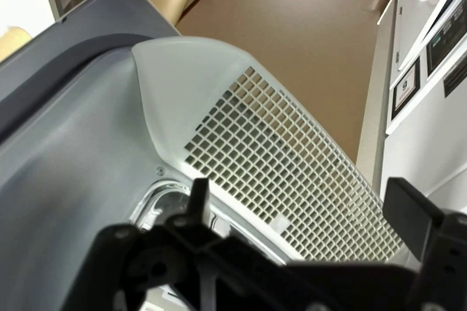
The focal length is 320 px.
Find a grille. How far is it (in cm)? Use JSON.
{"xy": [269, 155], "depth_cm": 31.8}
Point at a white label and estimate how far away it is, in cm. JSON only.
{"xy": [406, 86], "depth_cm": 80.7}
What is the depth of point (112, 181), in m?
0.26
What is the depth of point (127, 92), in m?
0.26
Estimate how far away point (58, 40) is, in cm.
24.8
